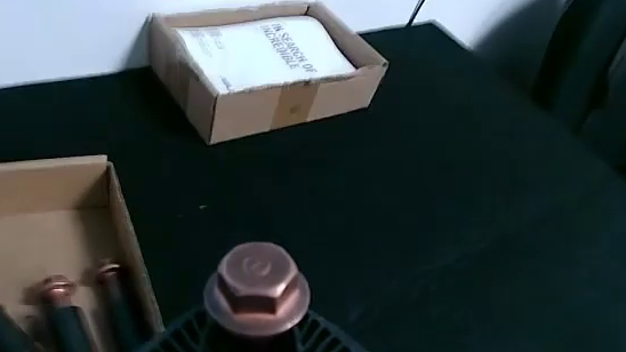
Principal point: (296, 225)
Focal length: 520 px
### Along the camera axes (x forward, y left, z up), how far is the copper bolt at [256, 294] from the camera in each direction? Give signed values in inches.
(4.2, 0.3, -0.6)

